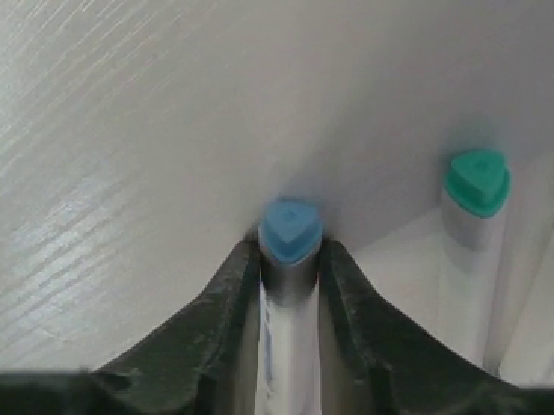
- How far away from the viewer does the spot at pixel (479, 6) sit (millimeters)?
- It's about 100 millimeters away.
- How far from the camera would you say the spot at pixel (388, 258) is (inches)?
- It's 6.0 inches away.
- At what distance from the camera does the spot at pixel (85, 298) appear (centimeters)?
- Somewhere near 16.4 centimeters.
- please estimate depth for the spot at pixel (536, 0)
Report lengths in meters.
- About 0.099 meters from the camera.
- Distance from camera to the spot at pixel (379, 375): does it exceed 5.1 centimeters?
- yep
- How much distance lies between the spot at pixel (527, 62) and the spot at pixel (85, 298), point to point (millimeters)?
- I get 116 millimeters.
